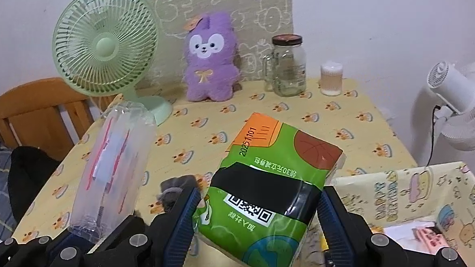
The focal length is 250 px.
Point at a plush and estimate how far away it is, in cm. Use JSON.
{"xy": [210, 60], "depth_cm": 57.1}
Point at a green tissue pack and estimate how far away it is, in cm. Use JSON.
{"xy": [269, 194], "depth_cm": 10.8}
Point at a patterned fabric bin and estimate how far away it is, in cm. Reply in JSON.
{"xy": [463, 185], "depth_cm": 20.5}
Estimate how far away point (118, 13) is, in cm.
36.3
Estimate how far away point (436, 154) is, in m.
0.884
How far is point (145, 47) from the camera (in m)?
0.432
